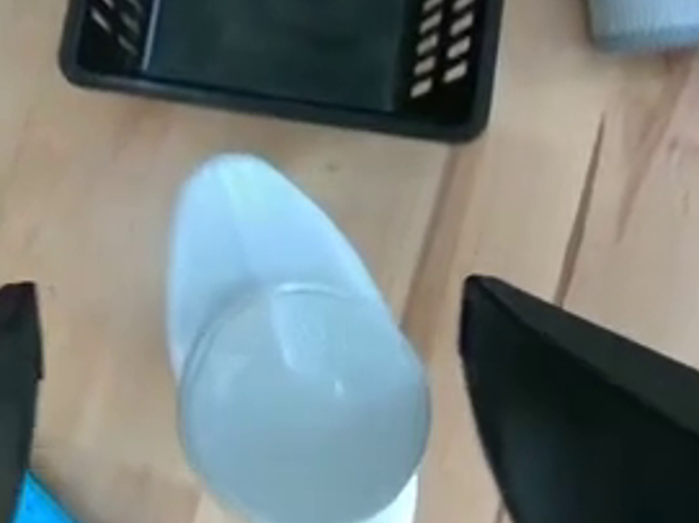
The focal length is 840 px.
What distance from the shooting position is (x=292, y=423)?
0.297 feet

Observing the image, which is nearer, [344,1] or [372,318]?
[372,318]

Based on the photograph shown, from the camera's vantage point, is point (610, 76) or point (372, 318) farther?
point (610, 76)

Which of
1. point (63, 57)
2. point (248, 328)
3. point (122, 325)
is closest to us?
point (248, 328)

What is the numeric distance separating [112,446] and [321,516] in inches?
7.46

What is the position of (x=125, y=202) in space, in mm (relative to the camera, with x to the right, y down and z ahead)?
(-73, -19, 264)

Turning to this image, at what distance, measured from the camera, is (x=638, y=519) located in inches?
3.14

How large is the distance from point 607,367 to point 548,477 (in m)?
0.015

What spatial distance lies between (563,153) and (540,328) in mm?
200

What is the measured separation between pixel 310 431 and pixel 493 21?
16.0 cm

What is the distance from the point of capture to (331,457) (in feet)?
0.299

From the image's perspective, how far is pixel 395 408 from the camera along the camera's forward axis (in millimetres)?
92

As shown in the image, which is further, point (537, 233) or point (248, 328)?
point (537, 233)

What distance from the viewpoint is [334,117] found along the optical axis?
0.726 feet

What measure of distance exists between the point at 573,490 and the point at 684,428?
0.69 inches

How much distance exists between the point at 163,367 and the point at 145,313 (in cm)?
1.8

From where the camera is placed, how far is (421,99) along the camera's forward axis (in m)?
0.259

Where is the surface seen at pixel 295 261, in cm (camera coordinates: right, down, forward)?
(-0.7, 0.0, 10.7)

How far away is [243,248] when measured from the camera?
0.355 feet

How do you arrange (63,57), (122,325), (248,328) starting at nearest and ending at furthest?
(248,328)
(63,57)
(122,325)

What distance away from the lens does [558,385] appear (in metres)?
0.089

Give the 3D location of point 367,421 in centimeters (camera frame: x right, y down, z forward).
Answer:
(0.1, 1.6, 9.1)

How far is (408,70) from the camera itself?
0.891 feet
